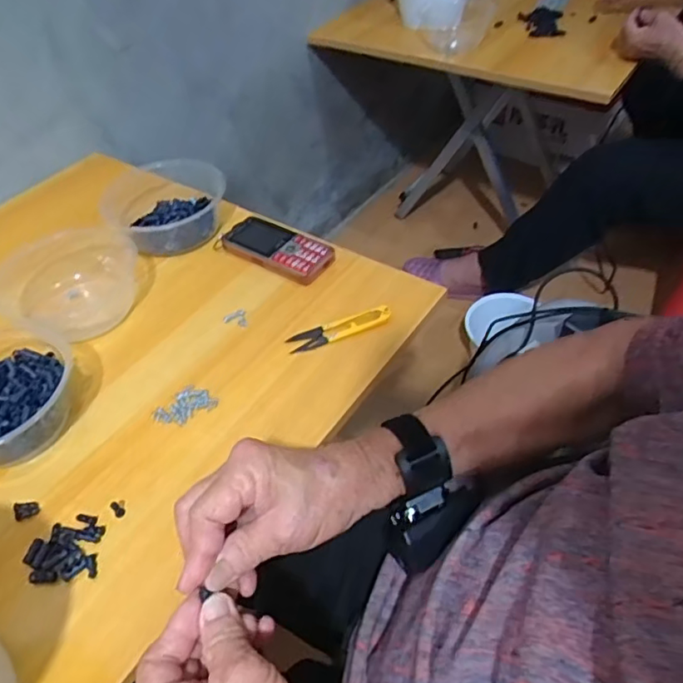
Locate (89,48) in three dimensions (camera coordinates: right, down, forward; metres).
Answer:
(-0.363, -0.422, 0.794)

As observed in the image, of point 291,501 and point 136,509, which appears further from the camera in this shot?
point 136,509

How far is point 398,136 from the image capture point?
158.4 centimetres

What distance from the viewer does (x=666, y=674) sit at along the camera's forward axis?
0.22 metres

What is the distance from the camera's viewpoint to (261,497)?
0.34m

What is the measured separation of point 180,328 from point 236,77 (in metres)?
0.68

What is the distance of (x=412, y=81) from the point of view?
52.51 inches

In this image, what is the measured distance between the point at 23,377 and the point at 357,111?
1.15m

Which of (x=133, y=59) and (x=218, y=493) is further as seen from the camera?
(x=133, y=59)

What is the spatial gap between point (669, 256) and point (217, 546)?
1215 millimetres

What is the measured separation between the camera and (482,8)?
1097 mm

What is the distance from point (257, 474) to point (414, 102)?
131.3 cm

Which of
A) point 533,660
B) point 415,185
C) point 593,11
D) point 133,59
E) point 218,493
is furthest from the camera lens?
point 415,185

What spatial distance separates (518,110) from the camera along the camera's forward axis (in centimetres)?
147.8

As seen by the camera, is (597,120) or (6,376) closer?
(6,376)

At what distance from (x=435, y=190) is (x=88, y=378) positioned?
1.24m

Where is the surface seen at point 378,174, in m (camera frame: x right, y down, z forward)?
(0.101, -0.455, 1.513)

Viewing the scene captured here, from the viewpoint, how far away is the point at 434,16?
1.06 m

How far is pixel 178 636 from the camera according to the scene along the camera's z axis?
0.33 metres

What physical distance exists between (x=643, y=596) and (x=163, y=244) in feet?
1.87

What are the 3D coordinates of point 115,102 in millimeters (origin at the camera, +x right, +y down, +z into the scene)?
(-354, -374, 863)

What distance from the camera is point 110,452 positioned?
47.8cm

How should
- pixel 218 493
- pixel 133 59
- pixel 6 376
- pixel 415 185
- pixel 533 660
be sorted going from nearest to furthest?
pixel 533 660, pixel 218 493, pixel 6 376, pixel 133 59, pixel 415 185
